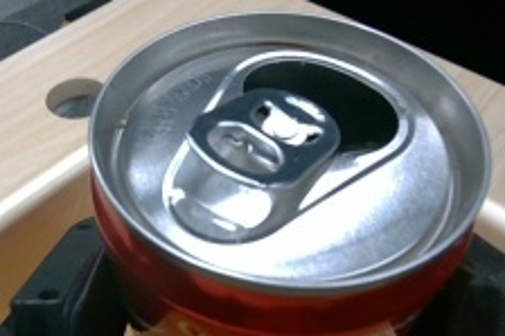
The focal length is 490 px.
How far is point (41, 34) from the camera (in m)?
1.55
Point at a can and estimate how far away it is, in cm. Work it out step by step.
Location: (289, 152)
Edges: (124, 290), (487, 173)
Apparent span = √((487 - 124)² + (290 - 173)²) = 381 px
True span ≈ 5.7 cm
Depth = focal length × true span / apparent span = 490 × 5.7 / 381 = 7.3 cm
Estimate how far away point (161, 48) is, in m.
0.09
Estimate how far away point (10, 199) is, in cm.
13.6
